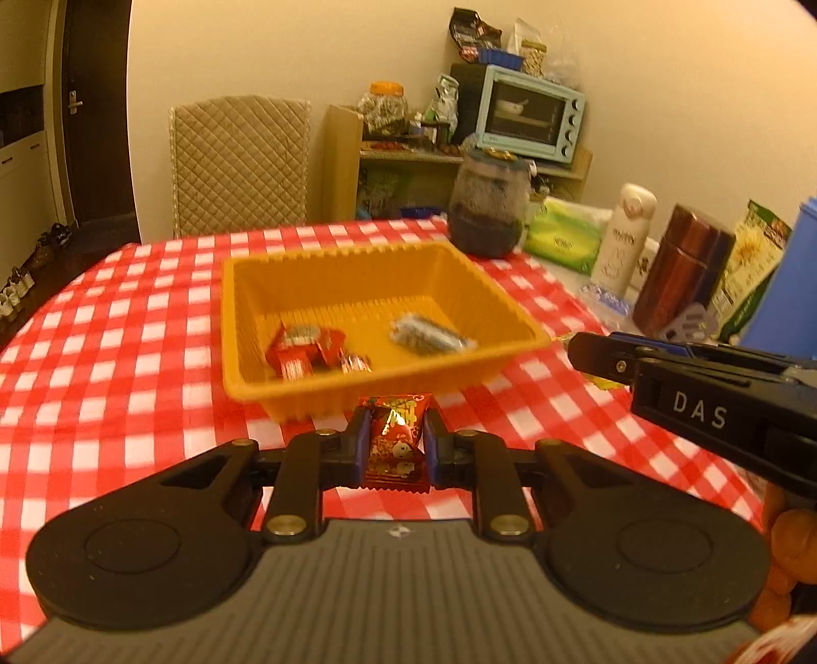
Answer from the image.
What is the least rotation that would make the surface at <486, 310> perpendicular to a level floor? Approximately 15 deg
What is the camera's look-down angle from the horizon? Approximately 37 deg
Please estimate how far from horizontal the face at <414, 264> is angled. Approximately 73 deg
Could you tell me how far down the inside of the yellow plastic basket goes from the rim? Approximately 67 millimetres
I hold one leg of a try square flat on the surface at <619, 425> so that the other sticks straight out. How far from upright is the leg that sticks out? Approximately 0 deg
